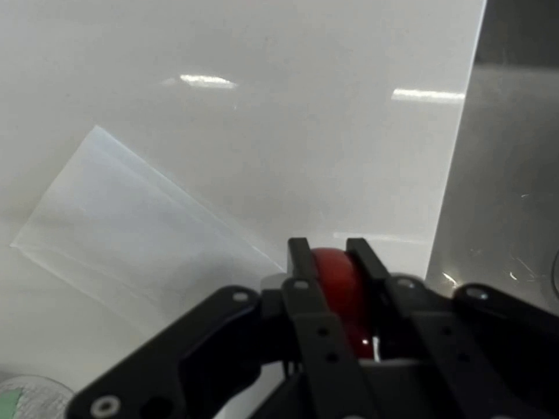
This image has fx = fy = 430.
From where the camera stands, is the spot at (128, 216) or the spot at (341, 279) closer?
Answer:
The spot at (341, 279)
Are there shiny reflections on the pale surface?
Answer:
Yes, bright streaks of light reflect off the pale surface.
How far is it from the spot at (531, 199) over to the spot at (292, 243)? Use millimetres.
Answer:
347 mm
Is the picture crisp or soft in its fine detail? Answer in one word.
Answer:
Soft
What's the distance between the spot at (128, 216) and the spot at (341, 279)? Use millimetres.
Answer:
119 mm
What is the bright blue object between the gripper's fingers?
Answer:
It's red, not blue.
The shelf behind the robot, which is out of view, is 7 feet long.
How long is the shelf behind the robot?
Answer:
The shelf behind the robot is 7 feet long.
